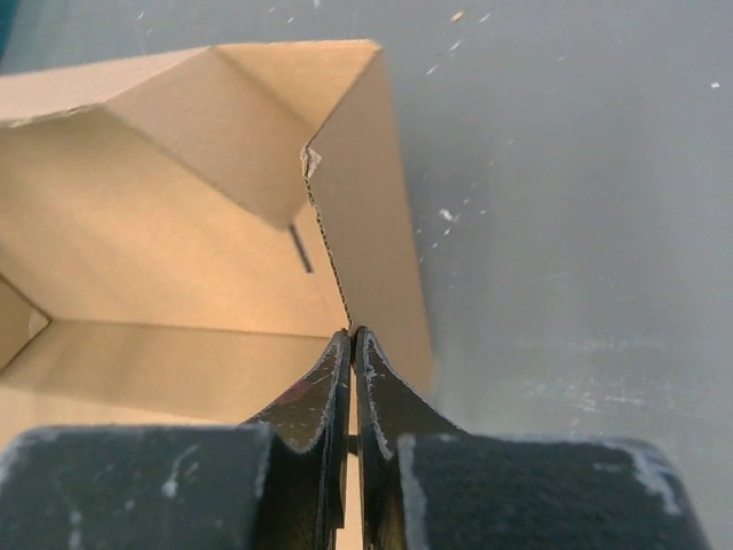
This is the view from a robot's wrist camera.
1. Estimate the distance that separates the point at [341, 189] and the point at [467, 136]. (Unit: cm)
18.0
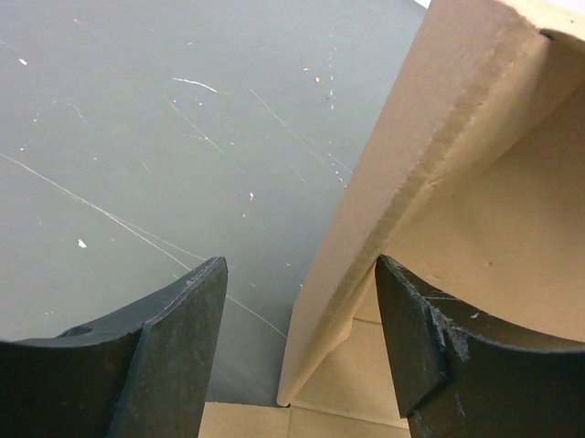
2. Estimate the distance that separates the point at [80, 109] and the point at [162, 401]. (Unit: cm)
26.5
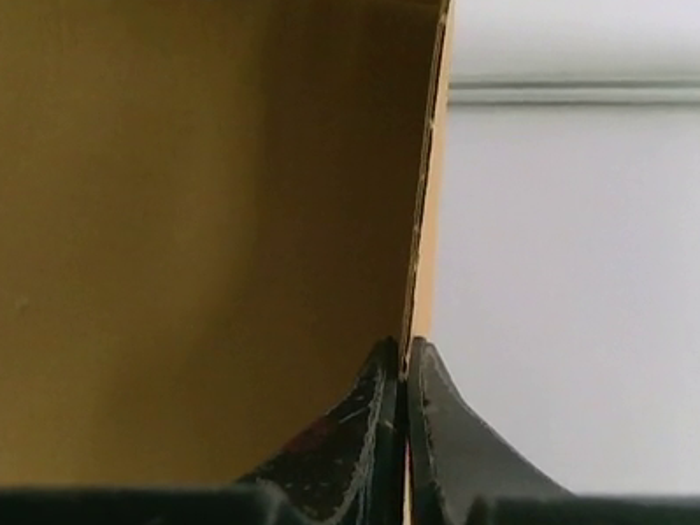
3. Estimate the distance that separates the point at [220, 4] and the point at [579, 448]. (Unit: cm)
52.2
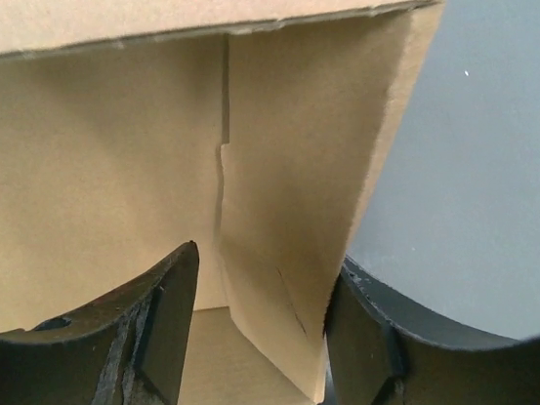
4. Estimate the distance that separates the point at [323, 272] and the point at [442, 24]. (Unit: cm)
23.9
